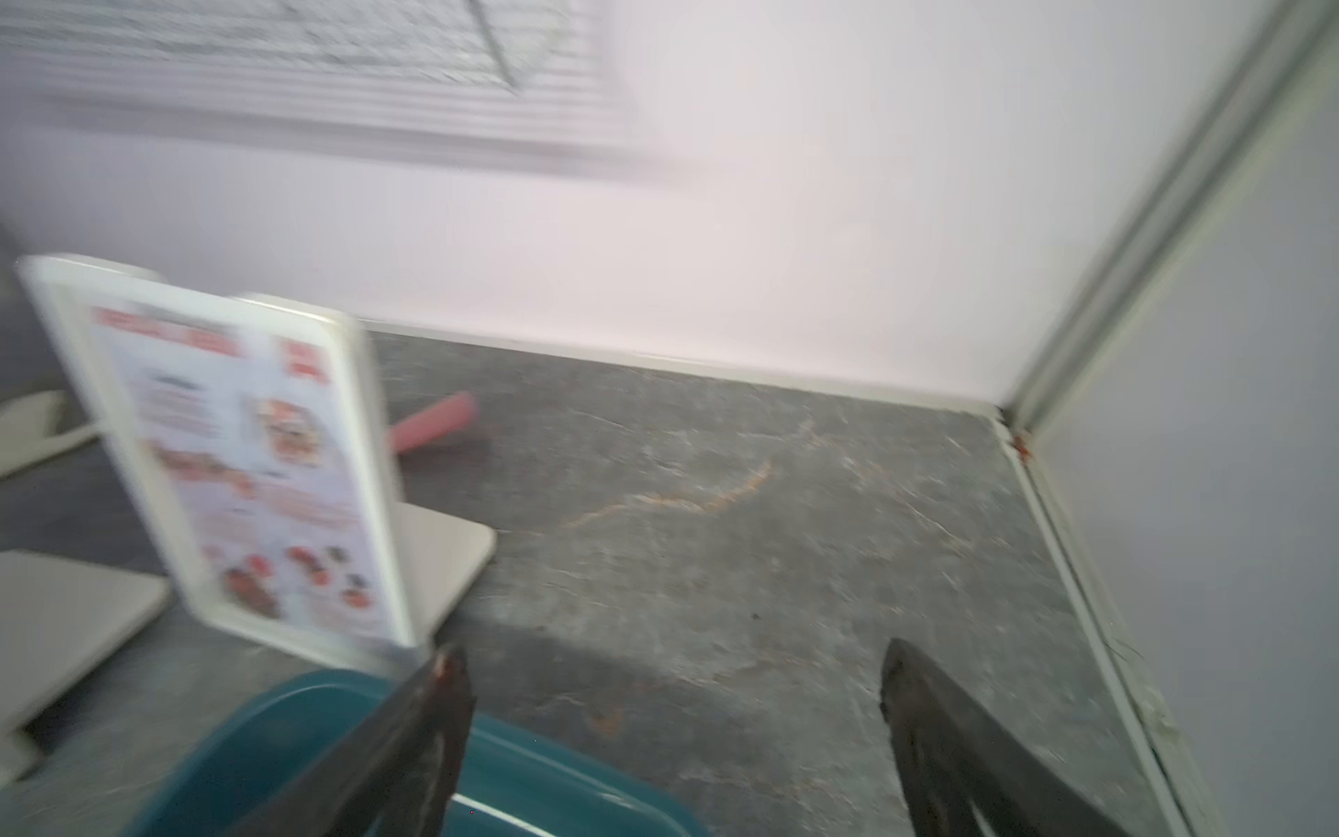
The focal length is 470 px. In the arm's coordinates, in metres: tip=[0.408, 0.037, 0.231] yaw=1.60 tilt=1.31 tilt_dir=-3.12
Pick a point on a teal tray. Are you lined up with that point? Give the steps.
Teal tray: pixel (291, 755)
Where the gripper would land if lowered vertically: (668, 823)
Gap right in the picture ≈ -0.181 m
Gap up in the picture ≈ 0.026 m
Picture right, in the arm's axes = (cos(yaw), sin(yaw)) = (cos(1.60), sin(1.60)) = (-0.029, 1.000)
Picture up, in the arm's axes = (-sin(yaw), cos(yaw)) = (-1.000, -0.029)
Move = gap right × picture right + gap up × picture up = -0.181 × (-0.029, 1.000) + 0.026 × (-1.000, -0.029) = (-0.021, -0.182) m
New position = tip + move = (0.408, 0.037) + (-0.021, -0.182) = (0.387, -0.145) m
Distance to move = √((-0.021)² + (-0.182)²) = 0.183 m
Lined up (within 0.02 m)? 0.183 ≥ 0.02, so no
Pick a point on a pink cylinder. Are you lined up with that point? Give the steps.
Pink cylinder: pixel (434, 423)
Where the gripper would land if lowered vertically: (668, 823)
Gap right in the picture ≈ -0.203 m
Gap up in the picture ≈ 0.251 m
Picture right, in the arm's axes = (cos(yaw), sin(yaw)) = (cos(1.60), sin(1.60)) = (-0.029, 1.000)
Picture up, in the arm's axes = (-sin(yaw), cos(yaw)) = (-1.000, -0.029)
Move = gap right × picture right + gap up × picture up = -0.203 × (-0.029, 1.000) + 0.251 × (-1.000, -0.029) = (-0.245, -0.210) m
New position = tip + move = (0.408, 0.037) + (-0.245, -0.210) = (0.163, -0.173) m
Distance to move = √((-0.245)² + (-0.210)²) = 0.323 m
Lined up (within 0.02 m)? 0.323 ≥ 0.02, so no
